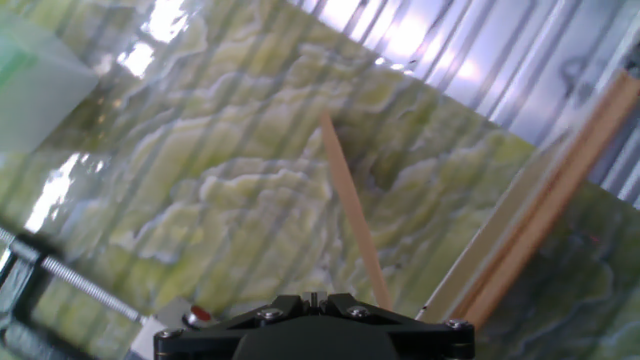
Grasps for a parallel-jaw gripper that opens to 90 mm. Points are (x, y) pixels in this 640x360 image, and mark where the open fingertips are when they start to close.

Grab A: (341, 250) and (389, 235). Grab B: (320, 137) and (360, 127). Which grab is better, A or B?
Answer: A

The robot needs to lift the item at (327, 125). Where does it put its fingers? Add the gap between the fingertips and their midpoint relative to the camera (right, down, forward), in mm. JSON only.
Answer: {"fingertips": [[329, 200], [365, 188]], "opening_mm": 40, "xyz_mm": [26, 20, 484]}

